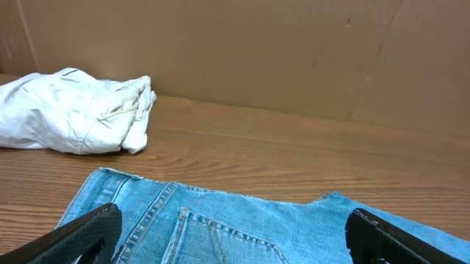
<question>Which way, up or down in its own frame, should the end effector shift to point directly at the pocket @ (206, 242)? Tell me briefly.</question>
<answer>You'd move down.</answer>
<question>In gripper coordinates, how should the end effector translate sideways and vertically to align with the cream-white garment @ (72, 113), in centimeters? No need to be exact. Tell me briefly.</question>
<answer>You'd move 25 centimeters left and 6 centimeters down.</answer>
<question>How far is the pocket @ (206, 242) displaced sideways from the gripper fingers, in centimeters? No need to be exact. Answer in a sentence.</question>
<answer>The lateral shift required before the jaws line up with the pocket @ (206, 242) is 3 centimeters left.</answer>
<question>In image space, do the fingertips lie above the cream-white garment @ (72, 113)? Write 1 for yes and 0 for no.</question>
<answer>0.</answer>
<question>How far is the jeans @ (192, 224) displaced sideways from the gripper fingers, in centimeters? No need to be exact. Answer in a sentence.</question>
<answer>The lateral shift required before the jaws line up with the jeans @ (192, 224) is 5 centimeters left.</answer>
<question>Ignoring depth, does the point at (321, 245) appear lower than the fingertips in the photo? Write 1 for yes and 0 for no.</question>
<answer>1.</answer>
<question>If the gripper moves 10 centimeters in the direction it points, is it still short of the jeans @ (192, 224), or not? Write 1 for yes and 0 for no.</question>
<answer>1</answer>
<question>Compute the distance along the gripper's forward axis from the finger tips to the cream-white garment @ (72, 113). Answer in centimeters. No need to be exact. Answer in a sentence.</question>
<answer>Projected onto the approach axis, the distance from the fingertips to the cream-white garment @ (72, 113) comes to 27 centimeters.</answer>
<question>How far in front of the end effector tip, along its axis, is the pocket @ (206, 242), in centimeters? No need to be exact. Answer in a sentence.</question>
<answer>The forward offset of the pocket @ (206, 242) from the gripper's fingertips along the tool axis is 11 centimeters.</answer>
